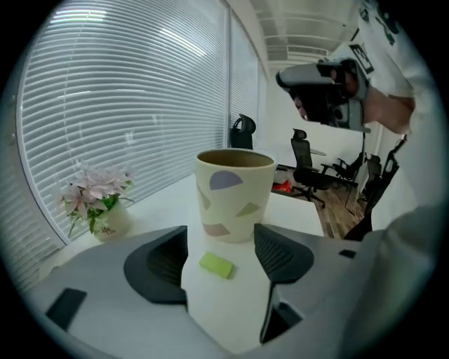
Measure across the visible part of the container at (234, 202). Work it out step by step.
Actual size ≈ 24.8 cm
Edges: (220, 240), (239, 148)
Size in the image = √((239 − 220)² + (240 − 148)²) = 94 px
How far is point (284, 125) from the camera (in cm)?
250.1
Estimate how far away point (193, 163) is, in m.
0.599
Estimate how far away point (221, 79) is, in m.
0.601
